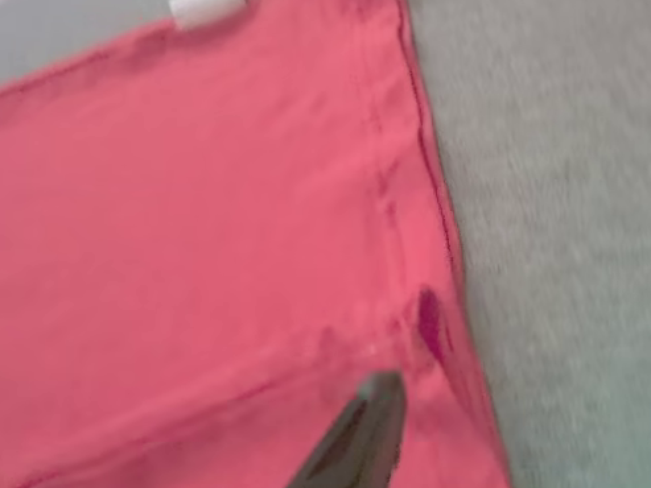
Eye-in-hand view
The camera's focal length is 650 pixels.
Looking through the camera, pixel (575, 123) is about 172 millimeters away.
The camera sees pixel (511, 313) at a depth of 147 millimeters.
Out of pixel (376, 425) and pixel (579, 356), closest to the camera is pixel (376, 425).
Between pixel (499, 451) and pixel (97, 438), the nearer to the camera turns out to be pixel (499, 451).
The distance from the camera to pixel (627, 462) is 117 millimeters.
